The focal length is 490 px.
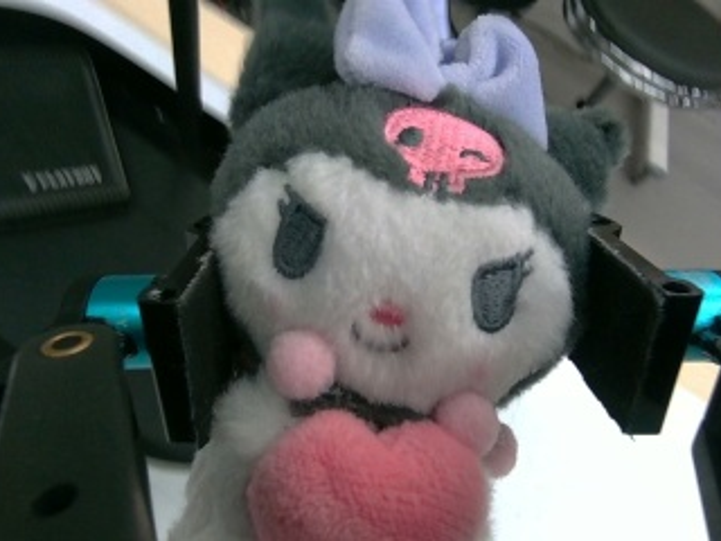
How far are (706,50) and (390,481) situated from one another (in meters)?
0.998

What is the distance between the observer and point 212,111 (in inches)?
10.19

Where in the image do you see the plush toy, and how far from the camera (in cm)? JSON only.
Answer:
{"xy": [388, 280], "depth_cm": 7.4}

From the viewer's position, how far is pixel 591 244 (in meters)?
0.093

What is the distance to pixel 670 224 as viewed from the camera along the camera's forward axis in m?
1.367

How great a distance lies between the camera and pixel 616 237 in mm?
95

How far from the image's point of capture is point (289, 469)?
2.57 inches

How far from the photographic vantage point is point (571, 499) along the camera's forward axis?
0.812 feet

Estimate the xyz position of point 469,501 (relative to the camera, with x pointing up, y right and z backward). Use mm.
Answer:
(-31, 15, -66)

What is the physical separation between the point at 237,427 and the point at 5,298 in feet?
0.641

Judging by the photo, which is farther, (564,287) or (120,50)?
(120,50)

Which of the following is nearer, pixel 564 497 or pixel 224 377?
pixel 224 377

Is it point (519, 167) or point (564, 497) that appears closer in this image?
point (519, 167)

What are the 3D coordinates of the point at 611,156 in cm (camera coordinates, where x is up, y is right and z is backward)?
(2.5, 5.4, -10.5)

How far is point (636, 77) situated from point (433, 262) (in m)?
0.880

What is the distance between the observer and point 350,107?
84 mm

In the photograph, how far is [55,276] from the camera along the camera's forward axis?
22.8cm

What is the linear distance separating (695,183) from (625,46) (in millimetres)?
967
